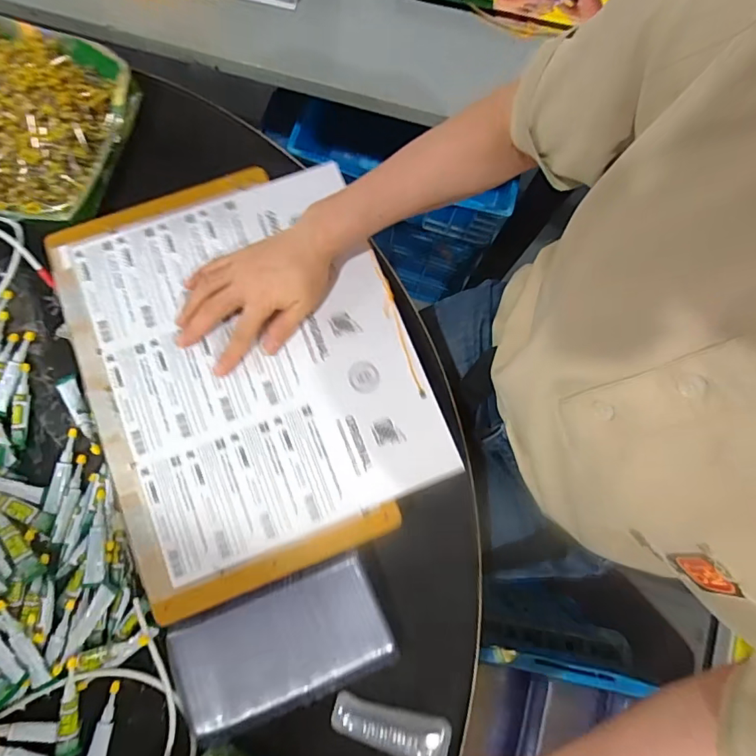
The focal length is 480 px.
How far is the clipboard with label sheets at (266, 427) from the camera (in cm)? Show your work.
Edges: (175, 192), (311, 566)
True size ≈ 39.0 cm
Size in the image = √((311 − 175)² + (566 − 192)²) = 398 px
Depth = focal length × true size ÷ size in the image = 480 × 39.0 ÷ 398 = 47.0 cm
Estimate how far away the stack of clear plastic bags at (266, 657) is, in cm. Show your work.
Edges: (177, 692), (379, 606)
True size ≈ 20.2 cm
Size in the image = √((379 − 177)² + (692 − 606)²) = 220 px
Depth = focal length × true size ÷ size in the image = 480 × 20.2 ÷ 220 = 44.1 cm
